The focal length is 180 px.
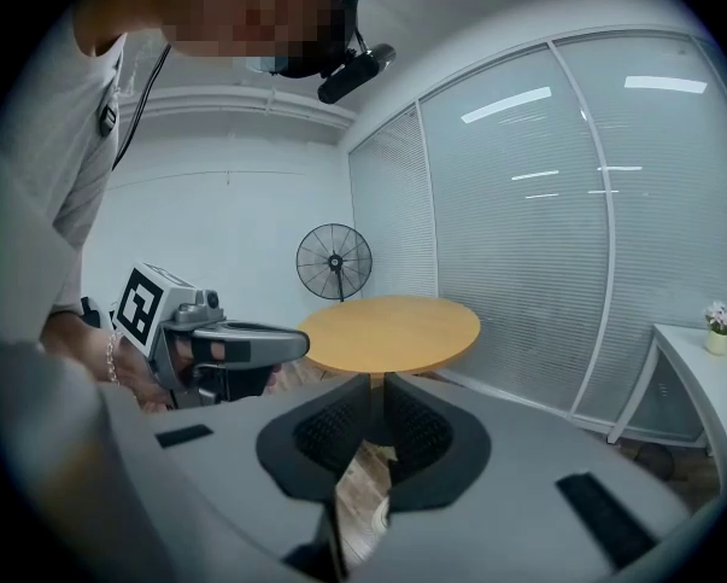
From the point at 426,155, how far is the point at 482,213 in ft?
2.107

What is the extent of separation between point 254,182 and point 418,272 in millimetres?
1903

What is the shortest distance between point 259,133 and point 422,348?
2598mm

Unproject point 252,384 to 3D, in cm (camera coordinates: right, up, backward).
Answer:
(-12.6, -10.5, -18.0)

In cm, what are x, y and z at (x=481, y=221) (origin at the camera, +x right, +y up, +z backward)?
(73.5, 43.7, -96.8)

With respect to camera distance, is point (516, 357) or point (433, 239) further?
point (433, 239)

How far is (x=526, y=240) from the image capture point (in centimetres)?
77.7

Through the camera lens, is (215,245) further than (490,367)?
Yes

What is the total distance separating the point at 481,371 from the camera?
1.149 meters

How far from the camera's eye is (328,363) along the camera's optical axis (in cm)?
61.1

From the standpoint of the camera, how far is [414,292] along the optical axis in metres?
1.566

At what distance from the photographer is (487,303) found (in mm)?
1046

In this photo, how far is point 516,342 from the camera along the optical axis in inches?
36.06

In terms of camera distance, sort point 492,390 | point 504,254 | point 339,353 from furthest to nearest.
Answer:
point 492,390 > point 504,254 > point 339,353

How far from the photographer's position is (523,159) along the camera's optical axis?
652mm

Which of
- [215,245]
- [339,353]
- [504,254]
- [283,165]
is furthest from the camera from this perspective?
[283,165]

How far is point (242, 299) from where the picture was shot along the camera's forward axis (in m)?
1.714

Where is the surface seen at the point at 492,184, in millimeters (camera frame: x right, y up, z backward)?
(764, 641, -844)

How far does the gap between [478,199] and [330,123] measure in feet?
6.141

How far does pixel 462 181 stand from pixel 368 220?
1056mm

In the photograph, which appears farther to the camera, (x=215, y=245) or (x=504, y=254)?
(x=215, y=245)

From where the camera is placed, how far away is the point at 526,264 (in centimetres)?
80.5

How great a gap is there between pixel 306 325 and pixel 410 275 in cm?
98.0
